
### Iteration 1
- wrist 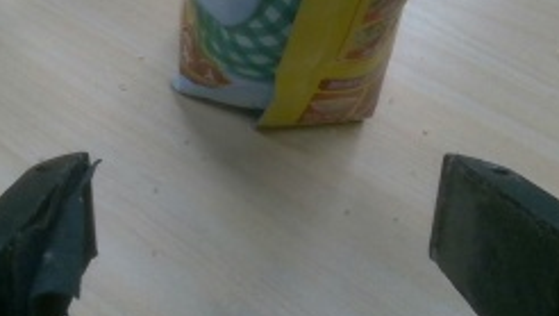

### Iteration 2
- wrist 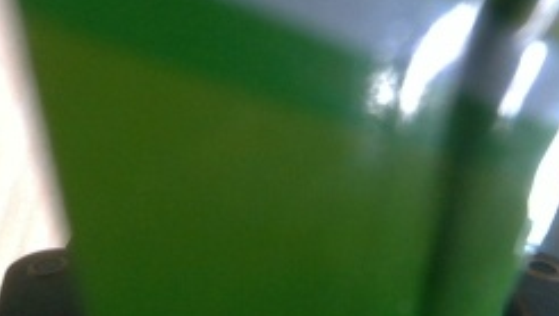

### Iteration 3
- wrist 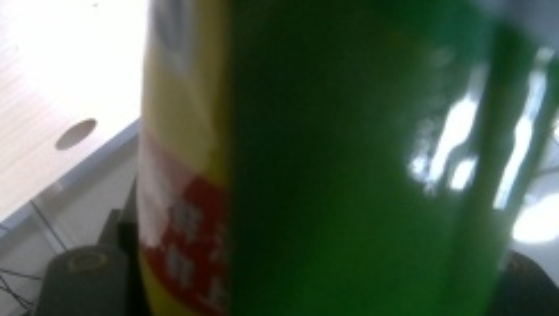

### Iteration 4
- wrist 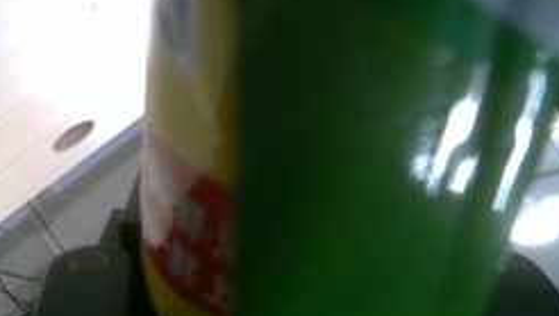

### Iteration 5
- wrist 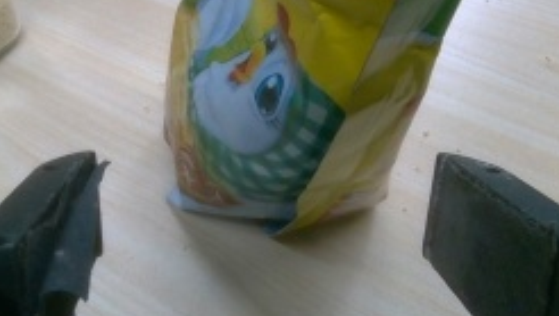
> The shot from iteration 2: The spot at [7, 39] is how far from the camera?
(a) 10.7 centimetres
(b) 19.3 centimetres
b
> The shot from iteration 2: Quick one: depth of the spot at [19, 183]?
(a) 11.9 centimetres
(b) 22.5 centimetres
b
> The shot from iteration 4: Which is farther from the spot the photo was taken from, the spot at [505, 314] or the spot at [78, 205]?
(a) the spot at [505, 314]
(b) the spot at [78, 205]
b
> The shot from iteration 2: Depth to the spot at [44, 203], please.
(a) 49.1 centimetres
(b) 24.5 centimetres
b
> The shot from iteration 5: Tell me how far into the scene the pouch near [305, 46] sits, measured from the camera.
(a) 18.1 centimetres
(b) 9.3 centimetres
b
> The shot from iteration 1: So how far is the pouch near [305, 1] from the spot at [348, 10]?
1.2 centimetres.
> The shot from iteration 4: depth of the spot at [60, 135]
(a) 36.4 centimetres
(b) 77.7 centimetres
a
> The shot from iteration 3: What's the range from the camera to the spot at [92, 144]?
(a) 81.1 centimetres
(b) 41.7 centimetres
b
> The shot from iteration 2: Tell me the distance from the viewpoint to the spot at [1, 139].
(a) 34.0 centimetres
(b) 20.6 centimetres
b
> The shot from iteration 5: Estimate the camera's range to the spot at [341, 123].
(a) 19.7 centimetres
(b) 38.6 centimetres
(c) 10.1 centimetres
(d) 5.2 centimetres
c
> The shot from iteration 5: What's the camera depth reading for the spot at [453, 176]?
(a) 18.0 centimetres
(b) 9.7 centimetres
b
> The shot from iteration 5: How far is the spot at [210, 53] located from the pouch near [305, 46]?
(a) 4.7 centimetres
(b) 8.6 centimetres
a
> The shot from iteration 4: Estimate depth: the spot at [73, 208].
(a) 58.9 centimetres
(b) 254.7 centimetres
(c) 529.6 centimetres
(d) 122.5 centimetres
d
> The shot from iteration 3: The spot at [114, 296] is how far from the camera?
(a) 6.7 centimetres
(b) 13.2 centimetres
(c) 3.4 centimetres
a
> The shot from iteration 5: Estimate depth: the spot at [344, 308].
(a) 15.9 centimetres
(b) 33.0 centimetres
a
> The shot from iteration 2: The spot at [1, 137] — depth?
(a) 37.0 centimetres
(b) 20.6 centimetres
b
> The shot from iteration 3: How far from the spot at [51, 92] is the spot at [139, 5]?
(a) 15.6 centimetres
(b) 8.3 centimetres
b
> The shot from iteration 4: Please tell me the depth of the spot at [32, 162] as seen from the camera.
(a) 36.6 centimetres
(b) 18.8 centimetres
a
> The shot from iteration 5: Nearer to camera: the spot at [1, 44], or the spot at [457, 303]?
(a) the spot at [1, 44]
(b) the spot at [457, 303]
b
